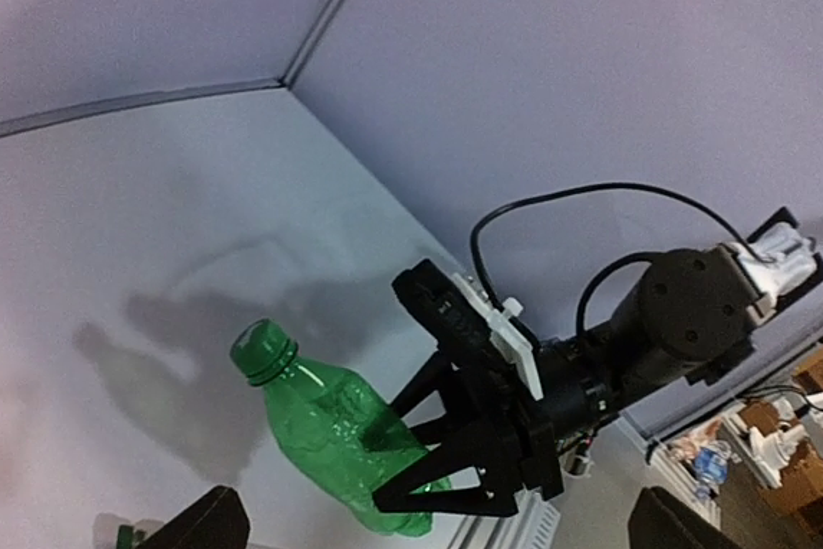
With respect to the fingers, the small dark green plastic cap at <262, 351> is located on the left.
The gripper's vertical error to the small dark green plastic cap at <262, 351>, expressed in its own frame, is 42 mm down.
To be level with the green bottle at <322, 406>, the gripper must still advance 120 mm.
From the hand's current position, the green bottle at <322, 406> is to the left.
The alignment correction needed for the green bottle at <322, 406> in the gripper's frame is 57 mm left and 72 mm down.
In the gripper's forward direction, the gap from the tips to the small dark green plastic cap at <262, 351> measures 122 mm.
